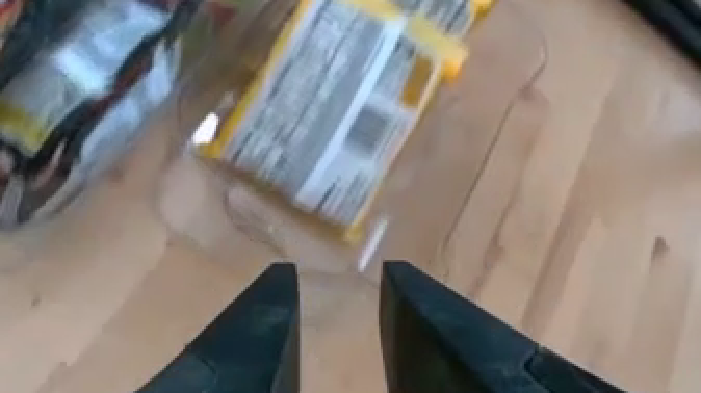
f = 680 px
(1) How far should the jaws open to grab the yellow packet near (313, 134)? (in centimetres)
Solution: 10.0 cm
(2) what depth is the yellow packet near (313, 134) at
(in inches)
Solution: 16.5 in
